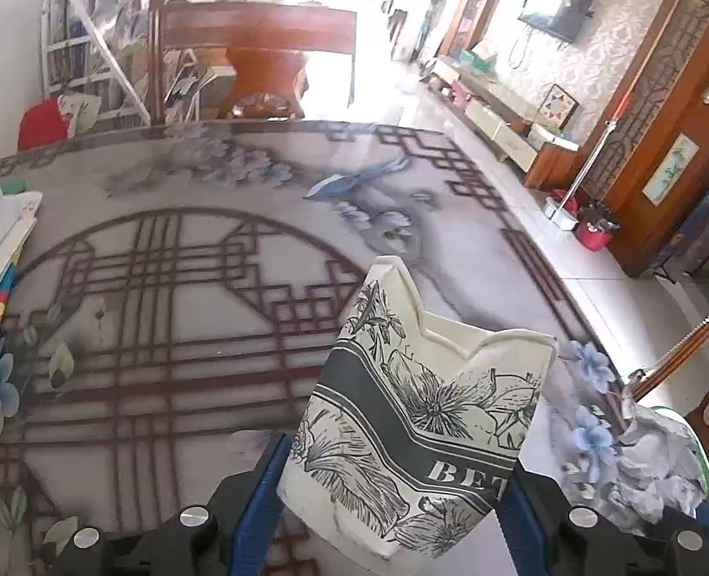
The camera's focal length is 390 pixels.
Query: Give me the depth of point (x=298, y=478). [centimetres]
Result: About 8.5 cm from the camera.
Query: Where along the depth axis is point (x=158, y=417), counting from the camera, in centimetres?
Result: 23.5 cm or so.
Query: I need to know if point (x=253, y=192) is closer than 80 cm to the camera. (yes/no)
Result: Yes.
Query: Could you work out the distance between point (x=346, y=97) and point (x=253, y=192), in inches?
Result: Roughly 12.5 in in a straight line.
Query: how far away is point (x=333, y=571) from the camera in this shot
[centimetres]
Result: It's about 18.8 cm away.
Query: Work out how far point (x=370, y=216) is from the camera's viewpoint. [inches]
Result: Maybe 17.1 in.
